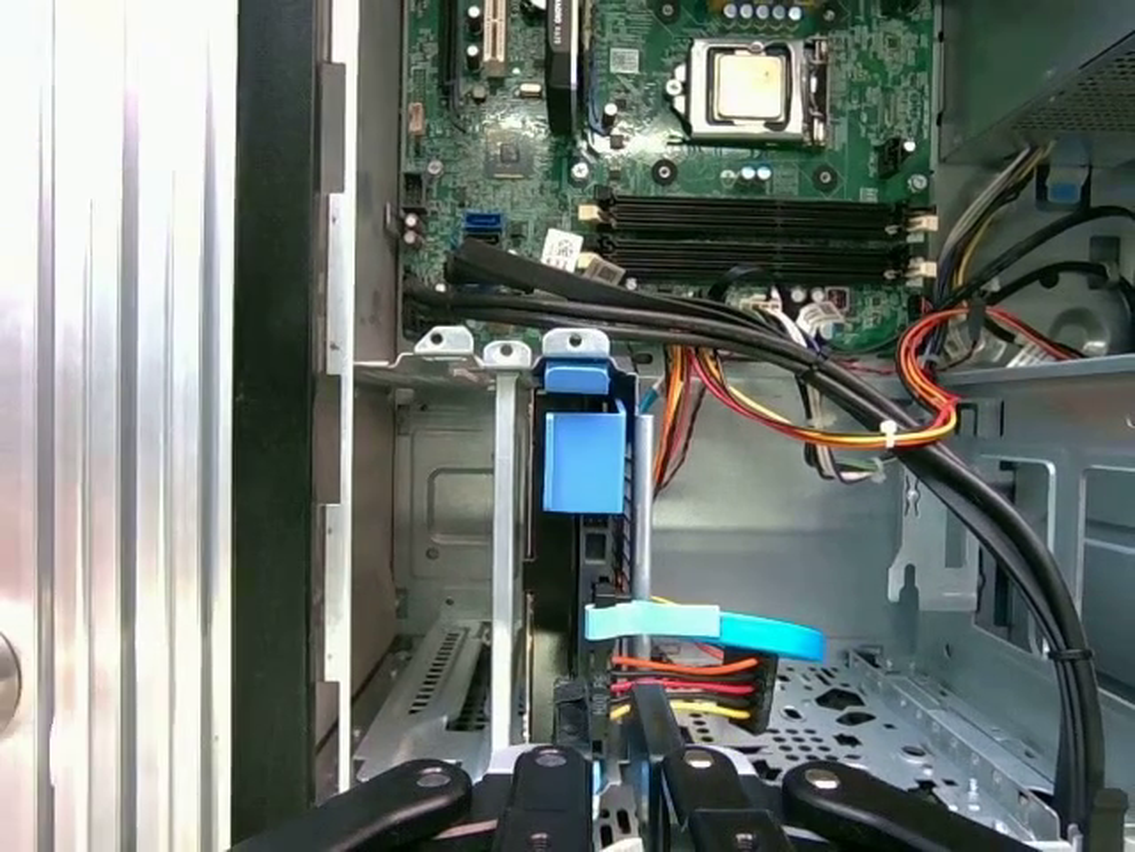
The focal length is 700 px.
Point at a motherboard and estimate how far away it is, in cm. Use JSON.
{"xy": [667, 146], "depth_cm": 32.1}
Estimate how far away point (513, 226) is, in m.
0.32
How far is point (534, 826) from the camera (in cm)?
9.1
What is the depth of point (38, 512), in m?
0.34
